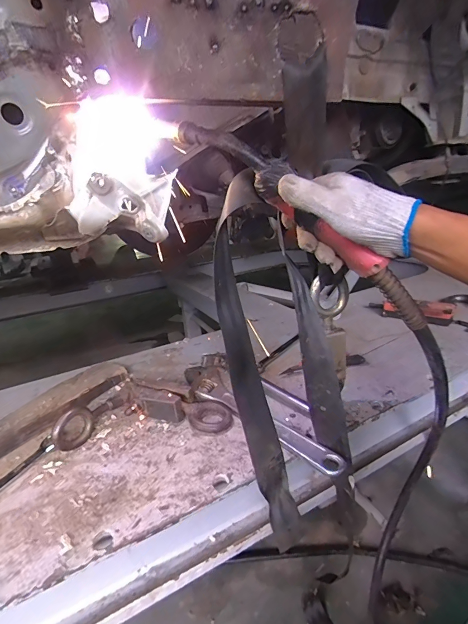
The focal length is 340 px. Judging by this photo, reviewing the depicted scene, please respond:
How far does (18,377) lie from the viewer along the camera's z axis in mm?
2066

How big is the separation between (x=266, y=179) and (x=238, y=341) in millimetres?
195

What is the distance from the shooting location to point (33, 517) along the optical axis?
42.3 cm

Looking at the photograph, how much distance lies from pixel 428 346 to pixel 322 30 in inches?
15.33

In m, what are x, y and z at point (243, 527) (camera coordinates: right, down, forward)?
(0.014, 0.324, 0.502)

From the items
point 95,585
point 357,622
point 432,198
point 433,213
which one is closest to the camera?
point 433,213

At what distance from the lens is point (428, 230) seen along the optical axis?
12.32 inches

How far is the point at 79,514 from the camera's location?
42.0 cm

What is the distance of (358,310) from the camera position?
0.997m

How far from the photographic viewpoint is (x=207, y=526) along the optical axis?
1.650 feet

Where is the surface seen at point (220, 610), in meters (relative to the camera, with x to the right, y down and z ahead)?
(-0.032, 0.703, 0.786)

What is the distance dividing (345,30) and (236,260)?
181.1 centimetres

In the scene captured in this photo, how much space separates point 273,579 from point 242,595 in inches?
3.36

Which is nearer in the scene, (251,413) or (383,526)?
(251,413)

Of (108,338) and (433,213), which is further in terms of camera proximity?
(108,338)

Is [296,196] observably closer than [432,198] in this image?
Yes

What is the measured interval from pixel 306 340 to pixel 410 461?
0.938 m

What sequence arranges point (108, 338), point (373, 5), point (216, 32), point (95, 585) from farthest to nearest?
point (108, 338)
point (373, 5)
point (95, 585)
point (216, 32)

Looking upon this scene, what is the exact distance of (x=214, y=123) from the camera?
770 millimetres

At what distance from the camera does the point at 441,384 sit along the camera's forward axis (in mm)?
496

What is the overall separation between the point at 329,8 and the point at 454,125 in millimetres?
891

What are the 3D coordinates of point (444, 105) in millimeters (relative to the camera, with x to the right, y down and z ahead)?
(607, -593, 961)

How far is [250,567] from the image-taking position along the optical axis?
87.6 centimetres
